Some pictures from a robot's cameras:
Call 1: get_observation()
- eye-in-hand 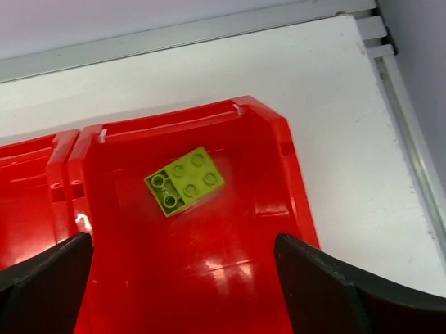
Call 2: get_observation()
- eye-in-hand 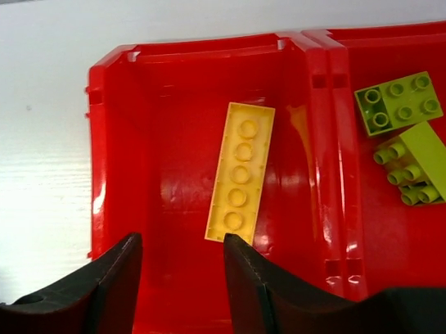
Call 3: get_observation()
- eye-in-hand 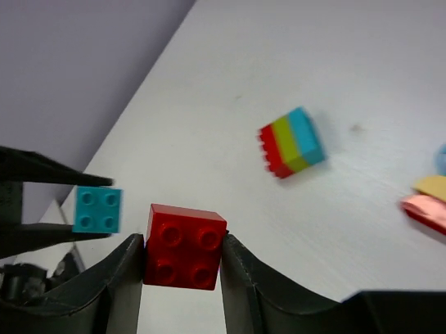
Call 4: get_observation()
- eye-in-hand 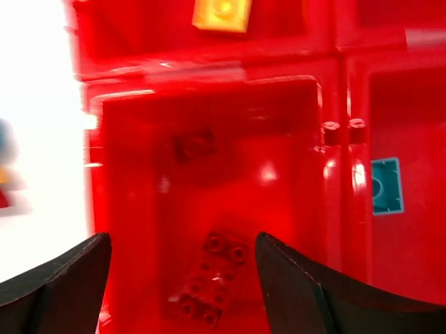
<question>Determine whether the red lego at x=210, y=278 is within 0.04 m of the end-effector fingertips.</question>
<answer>no</answer>
